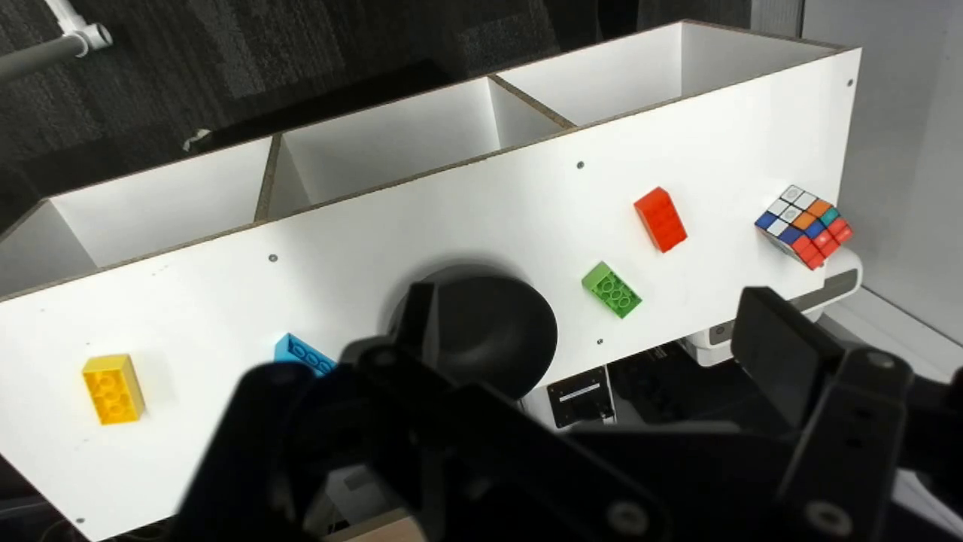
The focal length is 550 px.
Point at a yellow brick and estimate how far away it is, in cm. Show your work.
Pixel: (113, 388)
Edge pixels: (103, 356), (124, 423)
Span in the image = √((124 − 103)² + (423 − 356)²) = 70 px
Real span ≈ 6.5 cm
Depth = focal length × real span / span in the image = 550 × 6.5 / 70 = 51.1 cm
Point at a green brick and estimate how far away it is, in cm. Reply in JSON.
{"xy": [612, 290], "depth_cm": 62.1}
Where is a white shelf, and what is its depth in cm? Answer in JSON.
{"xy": [451, 211], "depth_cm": 52.1}
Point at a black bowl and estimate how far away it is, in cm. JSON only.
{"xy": [522, 315], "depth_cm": 54.5}
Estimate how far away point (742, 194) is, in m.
0.61
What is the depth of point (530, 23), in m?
1.16
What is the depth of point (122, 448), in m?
0.54
